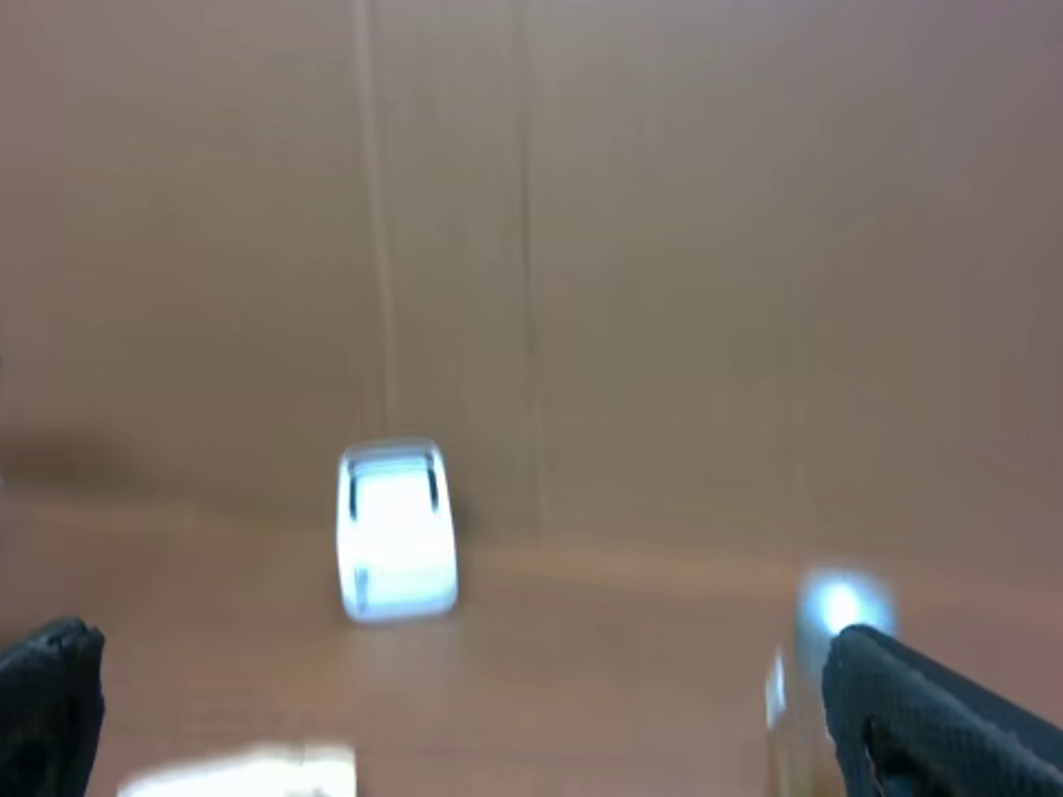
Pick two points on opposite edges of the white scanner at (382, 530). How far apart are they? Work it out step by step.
Physical size ≈ 8.8 cm
Opposite edges: (338, 534), (453, 524)
Apparent size = √((453 − 338)² + (534 − 524)²) = 115 px
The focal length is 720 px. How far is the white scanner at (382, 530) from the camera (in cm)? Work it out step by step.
Depth = focal length × physical size / apparent size = 720 × 8.8 / 115 = 55.1 cm
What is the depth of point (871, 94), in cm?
49.7
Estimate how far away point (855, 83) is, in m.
0.499
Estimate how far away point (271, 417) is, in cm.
74.3
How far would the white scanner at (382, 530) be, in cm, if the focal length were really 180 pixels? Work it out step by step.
Depth = focal length × physical size / apparent size = 180 × 8.8 / 115 = 13.8 cm
